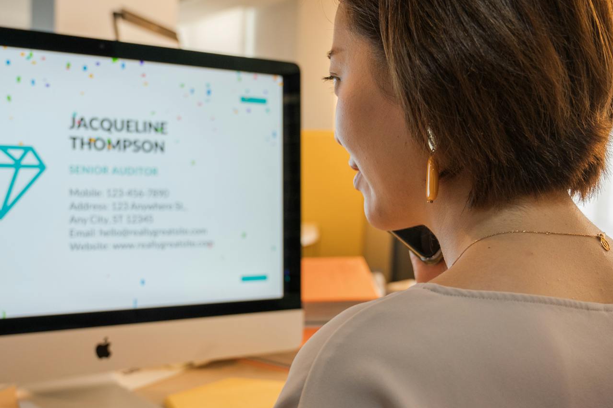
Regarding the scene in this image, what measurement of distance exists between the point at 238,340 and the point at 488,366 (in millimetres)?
569

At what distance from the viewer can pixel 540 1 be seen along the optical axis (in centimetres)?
52

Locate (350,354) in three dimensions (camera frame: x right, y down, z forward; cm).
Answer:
(3, 10, 41)

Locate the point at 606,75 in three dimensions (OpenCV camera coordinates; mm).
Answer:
(256, -110, 565)

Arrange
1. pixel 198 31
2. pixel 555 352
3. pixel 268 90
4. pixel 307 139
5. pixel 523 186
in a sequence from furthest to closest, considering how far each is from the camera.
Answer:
pixel 198 31 > pixel 307 139 > pixel 268 90 > pixel 523 186 > pixel 555 352

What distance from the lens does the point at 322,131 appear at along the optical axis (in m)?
1.77

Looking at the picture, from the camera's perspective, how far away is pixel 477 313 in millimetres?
444

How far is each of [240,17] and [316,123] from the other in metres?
1.70

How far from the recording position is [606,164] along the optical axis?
64 cm

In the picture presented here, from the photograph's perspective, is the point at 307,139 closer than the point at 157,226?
No

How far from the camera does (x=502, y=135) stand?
0.53 meters

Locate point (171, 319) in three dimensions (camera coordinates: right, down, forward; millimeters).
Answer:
(-192, 164, 886)

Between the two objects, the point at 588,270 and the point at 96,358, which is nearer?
the point at 588,270

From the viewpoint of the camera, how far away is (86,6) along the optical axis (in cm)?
401

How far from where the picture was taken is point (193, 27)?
7.29 meters

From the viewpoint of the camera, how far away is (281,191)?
3.22ft

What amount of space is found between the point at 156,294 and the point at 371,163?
42 centimetres

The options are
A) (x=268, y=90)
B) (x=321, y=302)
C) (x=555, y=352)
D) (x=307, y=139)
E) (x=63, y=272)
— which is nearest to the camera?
(x=555, y=352)

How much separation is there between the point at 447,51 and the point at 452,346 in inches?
9.2

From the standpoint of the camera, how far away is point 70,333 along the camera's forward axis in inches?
31.9

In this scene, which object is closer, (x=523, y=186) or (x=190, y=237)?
(x=523, y=186)

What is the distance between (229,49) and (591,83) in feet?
20.5

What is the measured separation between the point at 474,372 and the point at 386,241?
53.4 inches
